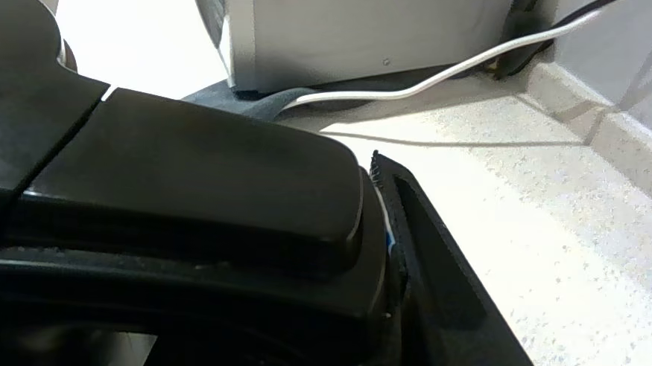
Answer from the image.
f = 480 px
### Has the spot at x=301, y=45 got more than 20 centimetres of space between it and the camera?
Yes

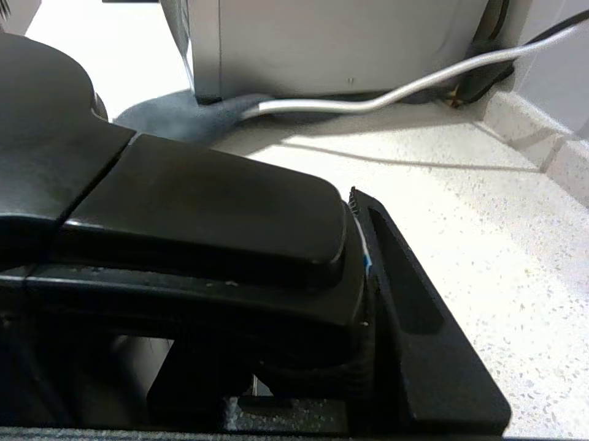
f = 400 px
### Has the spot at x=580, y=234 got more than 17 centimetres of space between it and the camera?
Yes

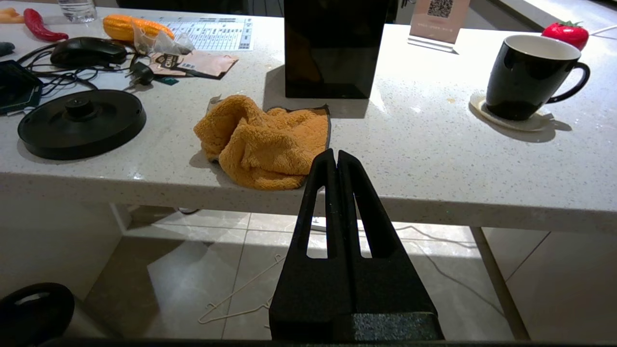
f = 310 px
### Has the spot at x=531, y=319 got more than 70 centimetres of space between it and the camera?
Yes

